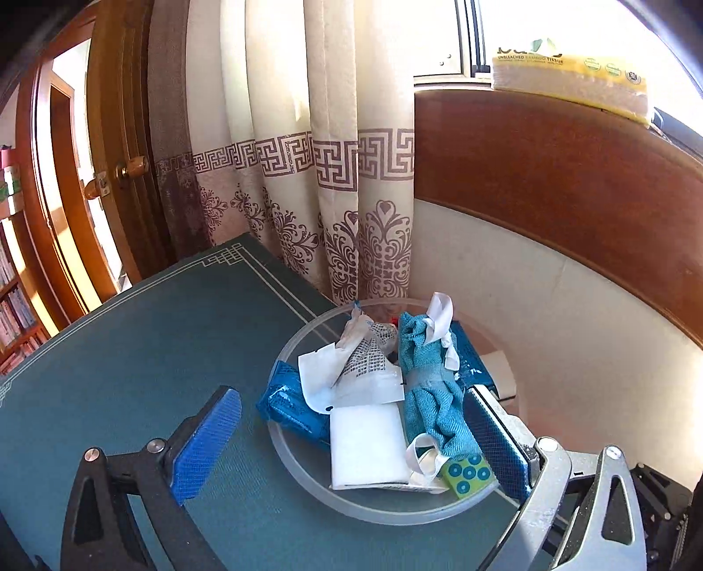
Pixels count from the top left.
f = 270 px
Looking at this photo, what's the depth of the surface at (265, 116)?
a. 9.6in b. 6.4in c. 2.9in d. 4.3in
=> a
the depth at the surface at (275, 469)?
a. 7.5in b. 4.7in c. 3.0in
=> a
The surface at (203, 315) is how far from the camera?
a. 7.6in b. 4.5in c. 13.1in d. 22.4in
=> c
Would you say the surface at (306, 495) sits under 4.6in away from the camera?
a. Yes b. No
=> b
